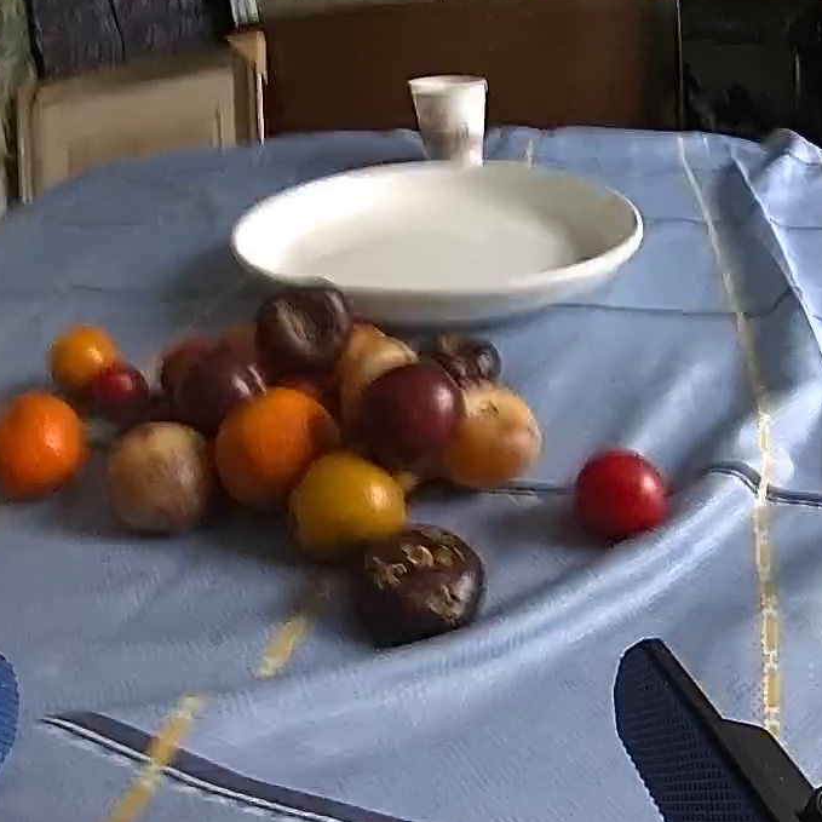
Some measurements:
**Between the dark fruit at (419, 585) and the white plate, which is nearer the lens?**
The dark fruit

**Guess how far the paper cup is from the lens.**
62 cm

**The dark fruit at (419, 585) width?**
4 cm

**Distance from the dark fruit at (419, 585) to the paper cup at (446, 98)?**
55 cm

